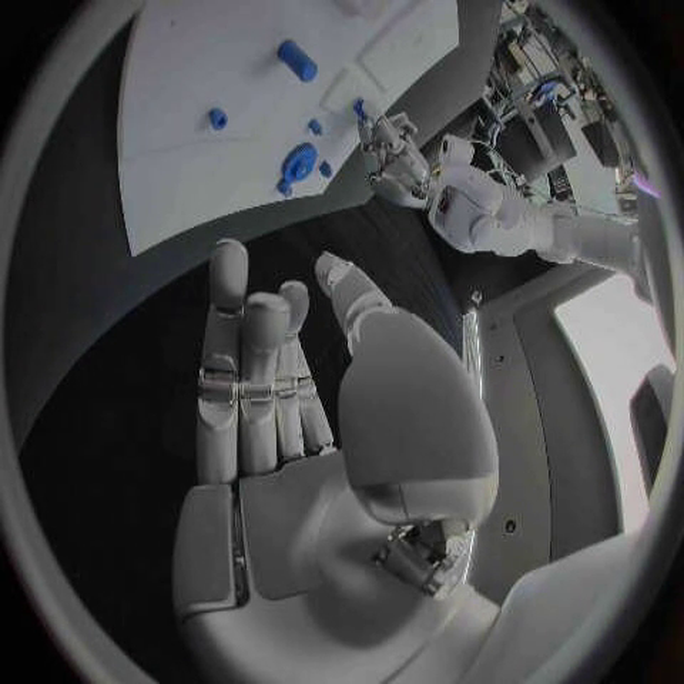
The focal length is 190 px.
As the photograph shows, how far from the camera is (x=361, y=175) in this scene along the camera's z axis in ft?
1.535

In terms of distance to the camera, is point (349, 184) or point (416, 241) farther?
point (416, 241)

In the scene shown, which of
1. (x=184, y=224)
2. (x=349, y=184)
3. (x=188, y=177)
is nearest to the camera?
(x=188, y=177)

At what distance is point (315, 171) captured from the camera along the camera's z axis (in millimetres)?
304

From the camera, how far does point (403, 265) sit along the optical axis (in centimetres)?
151.0

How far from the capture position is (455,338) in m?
1.970

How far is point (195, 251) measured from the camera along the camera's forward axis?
23.9cm

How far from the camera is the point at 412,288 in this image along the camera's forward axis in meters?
1.505

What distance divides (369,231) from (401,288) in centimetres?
41.1

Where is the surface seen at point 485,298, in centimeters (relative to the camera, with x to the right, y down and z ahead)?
(201.0, -45.6, 210.6)

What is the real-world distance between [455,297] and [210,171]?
9.051 feet

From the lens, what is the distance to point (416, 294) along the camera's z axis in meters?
1.533

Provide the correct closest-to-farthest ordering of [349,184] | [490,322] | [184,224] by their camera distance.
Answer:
[184,224], [349,184], [490,322]

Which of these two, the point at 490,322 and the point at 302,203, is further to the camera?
the point at 490,322

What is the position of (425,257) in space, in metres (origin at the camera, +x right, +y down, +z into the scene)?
(1.004, -0.756, 1.950)

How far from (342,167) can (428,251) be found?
6.992 ft

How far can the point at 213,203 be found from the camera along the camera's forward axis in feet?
0.621

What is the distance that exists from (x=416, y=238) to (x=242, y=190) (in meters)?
2.158

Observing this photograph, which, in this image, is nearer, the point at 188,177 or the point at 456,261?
the point at 188,177

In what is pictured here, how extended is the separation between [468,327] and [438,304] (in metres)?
0.744

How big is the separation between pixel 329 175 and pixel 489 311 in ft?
8.587

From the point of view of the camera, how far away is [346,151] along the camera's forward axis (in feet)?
1.006

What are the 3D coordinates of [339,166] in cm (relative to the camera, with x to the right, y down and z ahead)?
(0.7, -29.5, 34.1)
